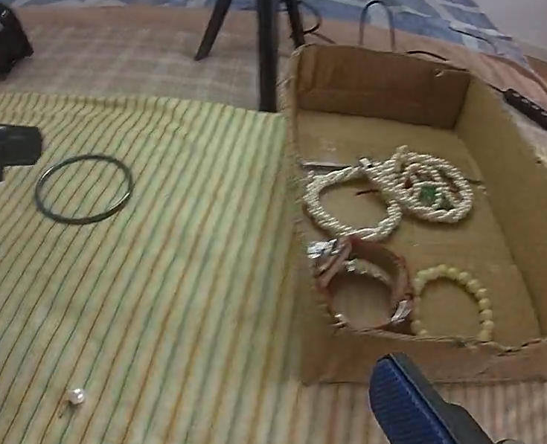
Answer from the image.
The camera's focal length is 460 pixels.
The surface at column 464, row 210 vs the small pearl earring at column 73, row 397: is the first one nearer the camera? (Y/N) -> N
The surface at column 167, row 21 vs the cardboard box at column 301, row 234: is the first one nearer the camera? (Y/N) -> N
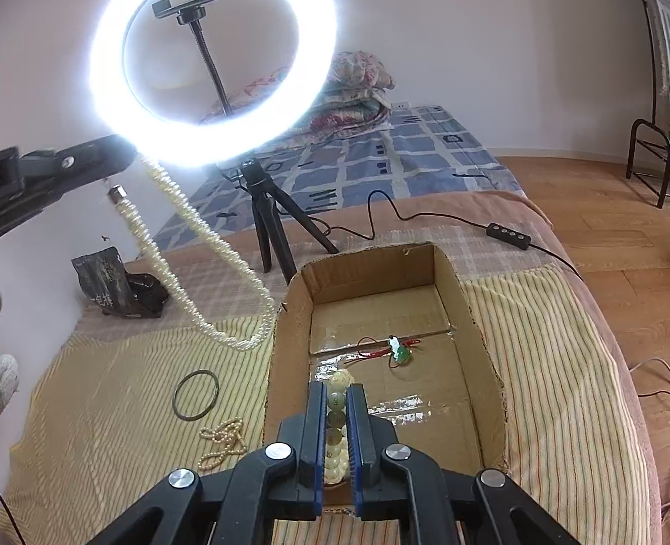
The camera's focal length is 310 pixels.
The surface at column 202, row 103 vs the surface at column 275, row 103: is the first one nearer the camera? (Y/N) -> N
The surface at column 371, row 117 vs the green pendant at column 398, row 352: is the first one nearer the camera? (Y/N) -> N
